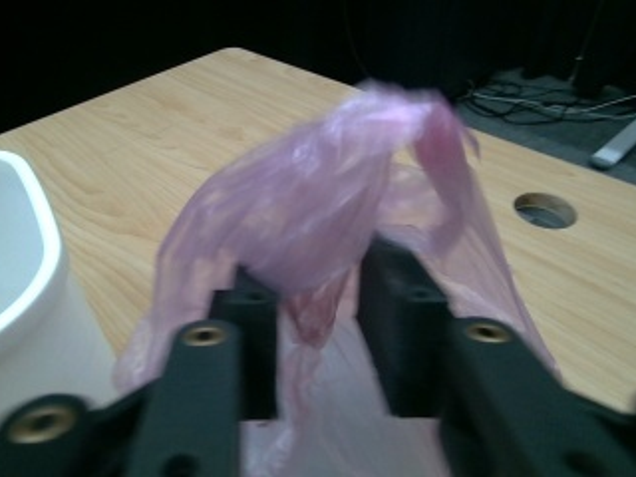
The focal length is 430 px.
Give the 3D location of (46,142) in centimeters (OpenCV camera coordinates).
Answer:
(-33.1, -11.8, 50.0)

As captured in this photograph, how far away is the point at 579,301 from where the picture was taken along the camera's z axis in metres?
0.32

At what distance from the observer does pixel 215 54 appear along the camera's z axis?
68.5cm

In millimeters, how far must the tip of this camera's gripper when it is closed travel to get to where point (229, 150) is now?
390

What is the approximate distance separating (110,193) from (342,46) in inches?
56.09

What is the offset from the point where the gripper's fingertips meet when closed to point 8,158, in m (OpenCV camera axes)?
(-0.141, -0.043, 0.073)

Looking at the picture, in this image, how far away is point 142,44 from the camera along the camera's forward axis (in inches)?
51.42

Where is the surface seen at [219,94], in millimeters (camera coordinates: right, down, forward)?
(-135, -197, 580)

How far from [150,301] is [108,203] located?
0.469 ft

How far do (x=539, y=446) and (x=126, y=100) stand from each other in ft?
2.10

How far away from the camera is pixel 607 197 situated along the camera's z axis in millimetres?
404

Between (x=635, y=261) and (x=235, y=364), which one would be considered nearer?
(x=235, y=364)

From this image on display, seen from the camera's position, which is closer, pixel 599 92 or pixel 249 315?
pixel 249 315

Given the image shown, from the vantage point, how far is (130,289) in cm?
33.0

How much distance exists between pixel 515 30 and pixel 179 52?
148.7 centimetres

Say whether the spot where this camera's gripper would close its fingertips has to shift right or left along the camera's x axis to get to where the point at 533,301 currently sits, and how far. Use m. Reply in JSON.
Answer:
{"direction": "right", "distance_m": 0.154}

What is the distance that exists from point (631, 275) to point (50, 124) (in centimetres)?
63.6

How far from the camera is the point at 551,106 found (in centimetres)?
185.5

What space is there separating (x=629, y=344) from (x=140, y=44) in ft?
4.68

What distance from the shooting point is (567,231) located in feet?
1.22

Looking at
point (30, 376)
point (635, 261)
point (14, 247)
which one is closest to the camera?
point (30, 376)

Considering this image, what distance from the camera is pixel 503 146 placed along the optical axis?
470 millimetres

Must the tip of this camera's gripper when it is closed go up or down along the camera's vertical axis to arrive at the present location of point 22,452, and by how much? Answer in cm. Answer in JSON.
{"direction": "down", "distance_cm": 1.9}

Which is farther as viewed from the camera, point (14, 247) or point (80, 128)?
point (80, 128)

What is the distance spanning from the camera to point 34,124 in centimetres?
53.4

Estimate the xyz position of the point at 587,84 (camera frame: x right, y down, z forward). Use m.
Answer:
(1.123, -0.646, 1.893)

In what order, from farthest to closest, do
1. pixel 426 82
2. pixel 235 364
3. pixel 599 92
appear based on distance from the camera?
pixel 599 92
pixel 426 82
pixel 235 364
